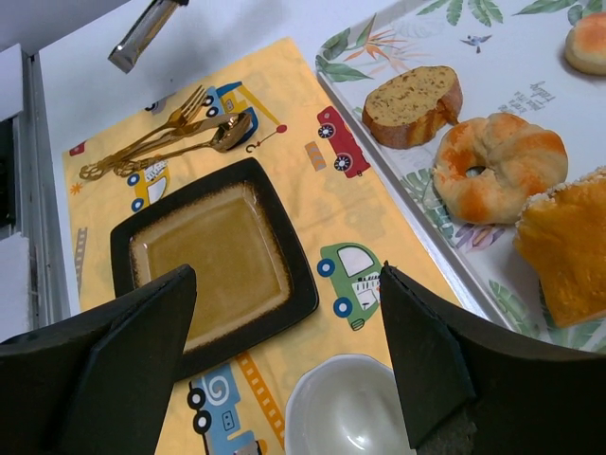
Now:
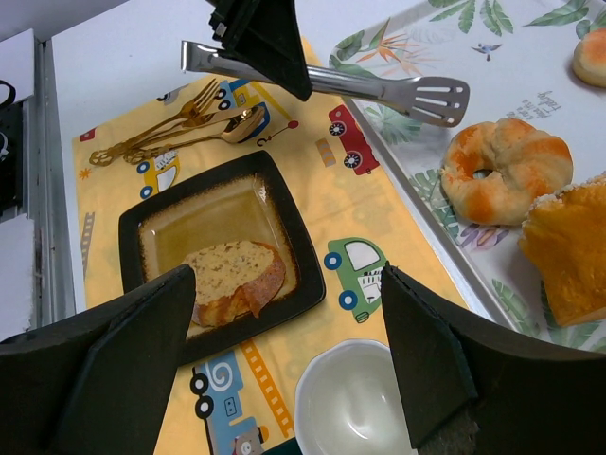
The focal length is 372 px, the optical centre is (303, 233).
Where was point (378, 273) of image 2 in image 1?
[372, 278]
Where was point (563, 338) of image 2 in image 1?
[564, 339]
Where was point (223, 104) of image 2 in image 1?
[211, 111]
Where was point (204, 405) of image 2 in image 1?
[202, 419]
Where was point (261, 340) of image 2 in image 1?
[257, 352]
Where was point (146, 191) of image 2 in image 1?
[137, 204]
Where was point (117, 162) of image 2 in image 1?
[108, 175]
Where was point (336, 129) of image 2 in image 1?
[325, 131]
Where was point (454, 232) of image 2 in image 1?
[448, 233]
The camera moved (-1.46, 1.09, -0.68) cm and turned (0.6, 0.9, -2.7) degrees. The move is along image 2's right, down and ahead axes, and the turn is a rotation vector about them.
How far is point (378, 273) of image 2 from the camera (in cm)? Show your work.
Same point in image 1: (372, 278)
Lens distortion: small
Corrected for the turn = (372, 278) rotated by (-0.6, -0.9, 2.7) degrees = (364, 285)
Disparity in x = 364 - 378 = -14 px
Pixels from centre = 364 - 303 = 61 px
Depth = (focal length × move right - pixels from centre × move ahead) / disparity = (372 × (-1.46) - 61 × (-0.68)) / (-14) = (-543.12 - (-41.48)) / (-14) = -501.64 / (-14) = 35.8 cm
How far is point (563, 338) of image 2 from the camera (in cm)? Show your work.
Same point in image 1: (564, 339)
Lens distortion: small
Corrected for the turn = (564, 339) rotated by (-0.6, -0.9, 2.7) degrees = (551, 354)
Disparity in y = 354 - 338 = 16 px
Pixels from centre = 354 - 233 = 121 px
Depth = (focal length × move down - pixels from centre × move ahead) / disparity = (372 × 1.09 - 121 × (-0.68)) / 16 = (405.48 - (-82.28)) / 16 = 487.76 / 16 = 30.5 cm
